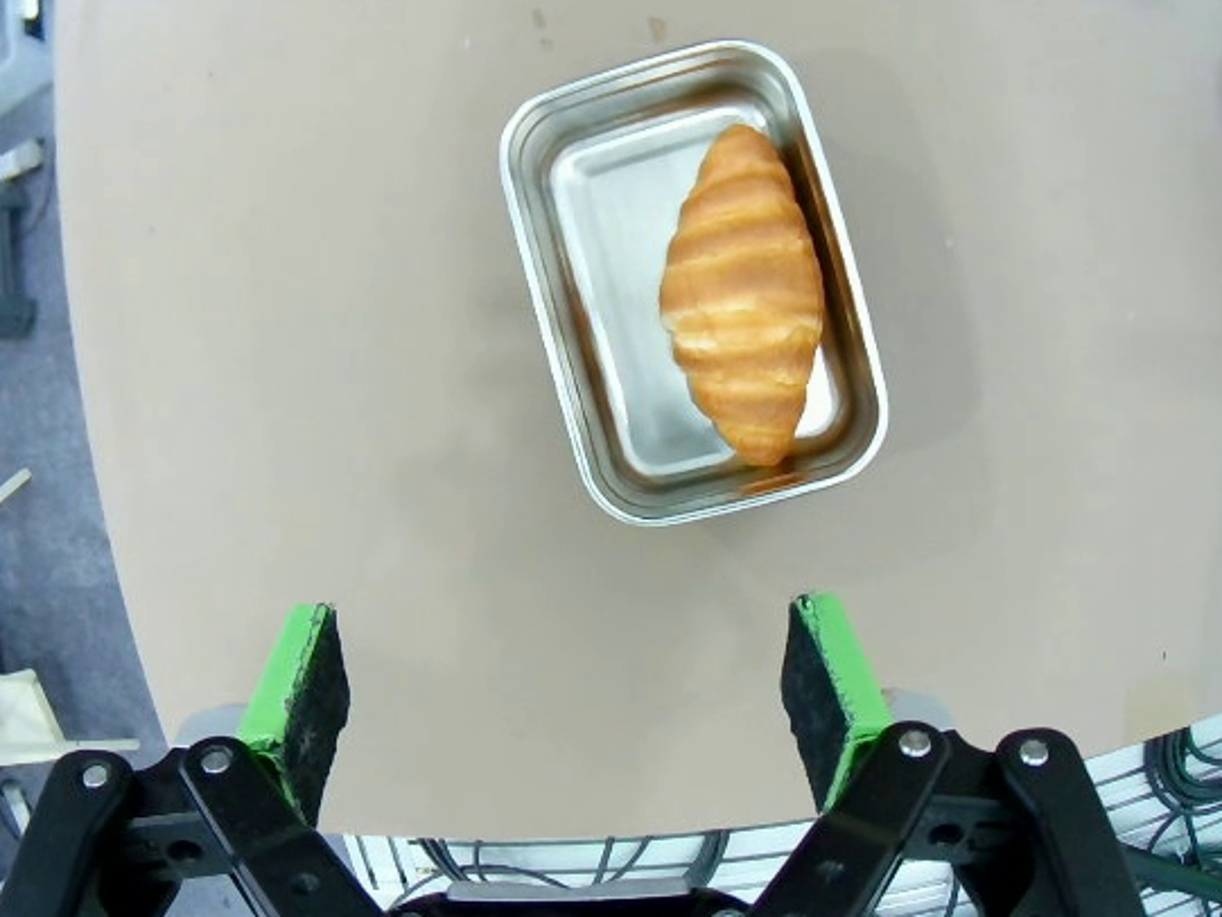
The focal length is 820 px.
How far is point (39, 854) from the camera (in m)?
0.073
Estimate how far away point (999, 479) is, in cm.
34.5
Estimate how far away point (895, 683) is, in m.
0.361
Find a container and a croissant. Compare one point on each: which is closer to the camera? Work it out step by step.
Container: pixel (606, 147), depth: about 37.0 cm
Croissant: pixel (742, 294), depth: about 32.3 cm
Compare the depths: 32.3 < 37.0
Closer: croissant
